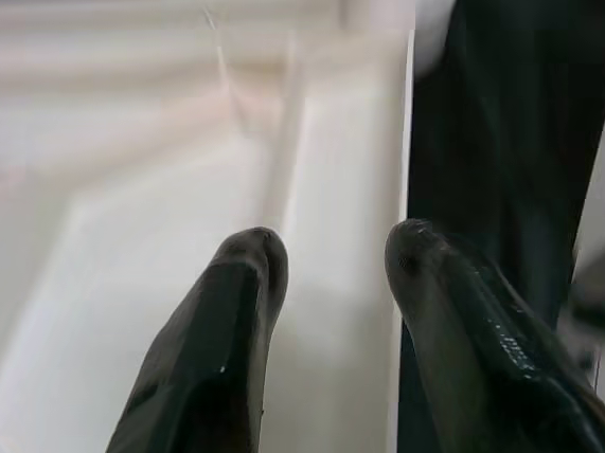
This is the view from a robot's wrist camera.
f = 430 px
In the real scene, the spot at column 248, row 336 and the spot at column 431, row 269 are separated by 35 mm, point to point.
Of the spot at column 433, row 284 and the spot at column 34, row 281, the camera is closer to the spot at column 433, row 284.
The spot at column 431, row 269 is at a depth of 77 mm.
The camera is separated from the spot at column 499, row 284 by 68 mm.
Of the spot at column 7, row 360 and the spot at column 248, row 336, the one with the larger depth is the spot at column 7, row 360.
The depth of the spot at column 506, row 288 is 68 mm.
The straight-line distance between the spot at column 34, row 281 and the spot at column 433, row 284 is 153 mm.
